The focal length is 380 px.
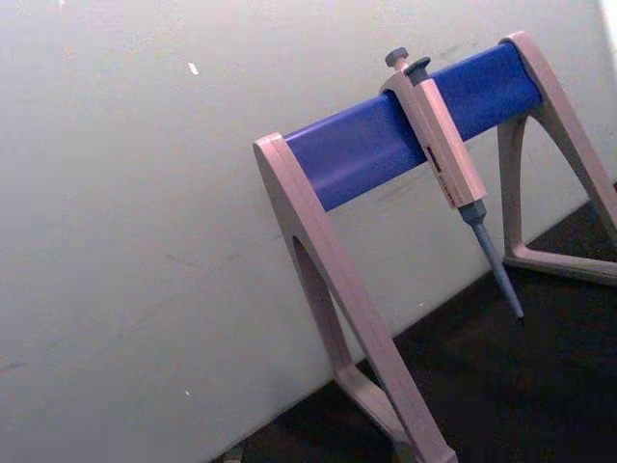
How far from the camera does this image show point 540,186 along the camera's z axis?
482 millimetres

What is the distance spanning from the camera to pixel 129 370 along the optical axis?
35.5 centimetres

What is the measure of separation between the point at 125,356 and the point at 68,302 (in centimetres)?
7.1

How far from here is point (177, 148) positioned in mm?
346

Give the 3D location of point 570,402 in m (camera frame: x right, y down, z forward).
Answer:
(0.171, 0.116, 0.247)

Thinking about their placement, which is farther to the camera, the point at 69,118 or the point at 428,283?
the point at 428,283

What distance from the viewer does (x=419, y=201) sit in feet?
1.40

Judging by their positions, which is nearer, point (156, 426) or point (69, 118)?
point (69, 118)

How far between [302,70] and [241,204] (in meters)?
0.14

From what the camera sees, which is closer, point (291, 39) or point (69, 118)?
point (69, 118)

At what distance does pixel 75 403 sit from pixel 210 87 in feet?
1.03

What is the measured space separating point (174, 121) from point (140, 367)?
0.23m

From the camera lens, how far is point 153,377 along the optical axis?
1.190 ft

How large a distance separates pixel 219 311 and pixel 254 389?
0.09 metres

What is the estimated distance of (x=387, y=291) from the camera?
1.392 ft

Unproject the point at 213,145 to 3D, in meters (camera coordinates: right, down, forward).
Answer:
(-0.091, -0.076, 0.356)

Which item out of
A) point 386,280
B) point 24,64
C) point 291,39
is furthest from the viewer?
point 386,280

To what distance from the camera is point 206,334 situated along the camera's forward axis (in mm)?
374

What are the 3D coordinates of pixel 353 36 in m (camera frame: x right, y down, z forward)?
(0.044, -0.194, 0.387)

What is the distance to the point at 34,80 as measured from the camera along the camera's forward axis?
304mm

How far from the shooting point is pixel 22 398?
32.8cm

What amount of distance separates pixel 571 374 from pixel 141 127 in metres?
0.39

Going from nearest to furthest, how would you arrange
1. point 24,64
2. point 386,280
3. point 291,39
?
point 24,64 < point 291,39 < point 386,280
